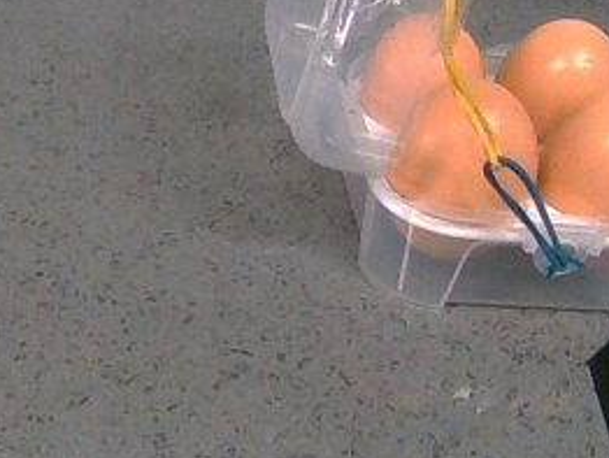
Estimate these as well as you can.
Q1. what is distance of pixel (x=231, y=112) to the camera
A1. About 0.367 m from the camera.

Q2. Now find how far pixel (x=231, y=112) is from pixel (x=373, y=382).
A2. Best guess: 0.147 m.

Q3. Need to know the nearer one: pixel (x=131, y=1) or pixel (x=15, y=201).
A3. The closer one is pixel (x=15, y=201).

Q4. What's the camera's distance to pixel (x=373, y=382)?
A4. It's 0.258 m away.

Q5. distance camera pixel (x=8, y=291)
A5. Roughly 0.263 m from the viewpoint.

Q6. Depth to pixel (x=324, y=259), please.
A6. Close to 0.298 m.

